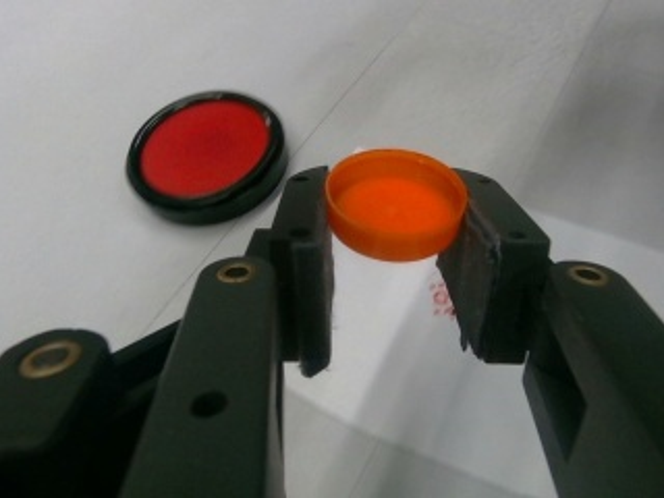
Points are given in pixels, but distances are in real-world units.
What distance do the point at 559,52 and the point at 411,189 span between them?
193 mm

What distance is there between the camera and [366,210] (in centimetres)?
7.8

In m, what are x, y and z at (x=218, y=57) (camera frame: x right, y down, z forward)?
(-0.062, -0.105, 0.250)

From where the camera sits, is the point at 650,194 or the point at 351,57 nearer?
the point at 650,194

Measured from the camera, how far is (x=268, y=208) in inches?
7.47

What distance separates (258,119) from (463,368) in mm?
135

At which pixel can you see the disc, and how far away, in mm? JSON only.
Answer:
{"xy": [206, 154], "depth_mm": 195}

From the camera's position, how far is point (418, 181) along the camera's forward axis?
3.29 inches

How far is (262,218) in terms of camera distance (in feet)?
0.616

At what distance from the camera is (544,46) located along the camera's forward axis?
0.225 meters

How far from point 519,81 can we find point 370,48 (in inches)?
3.13

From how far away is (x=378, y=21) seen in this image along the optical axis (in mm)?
251

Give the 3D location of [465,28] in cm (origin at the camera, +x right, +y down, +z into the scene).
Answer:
(7.3, -12.0, 24.0)

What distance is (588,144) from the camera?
18.8 cm

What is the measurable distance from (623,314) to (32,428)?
72 mm

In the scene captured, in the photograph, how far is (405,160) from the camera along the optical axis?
0.084 meters

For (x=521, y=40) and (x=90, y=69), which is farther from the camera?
(x=90, y=69)

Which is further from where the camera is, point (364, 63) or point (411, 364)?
point (364, 63)
